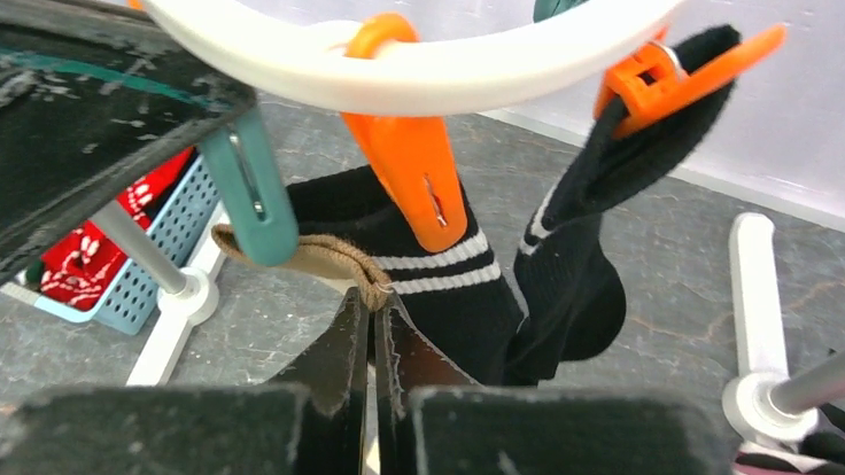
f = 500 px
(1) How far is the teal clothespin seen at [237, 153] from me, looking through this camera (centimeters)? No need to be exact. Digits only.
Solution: 11
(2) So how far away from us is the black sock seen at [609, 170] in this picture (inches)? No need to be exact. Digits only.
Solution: 5
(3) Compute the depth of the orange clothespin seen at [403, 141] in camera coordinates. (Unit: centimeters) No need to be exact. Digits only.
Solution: 10
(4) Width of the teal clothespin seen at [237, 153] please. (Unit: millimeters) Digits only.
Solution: 14
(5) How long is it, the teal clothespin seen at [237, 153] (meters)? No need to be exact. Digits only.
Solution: 0.03
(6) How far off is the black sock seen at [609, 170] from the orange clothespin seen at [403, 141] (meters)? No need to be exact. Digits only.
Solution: 0.06
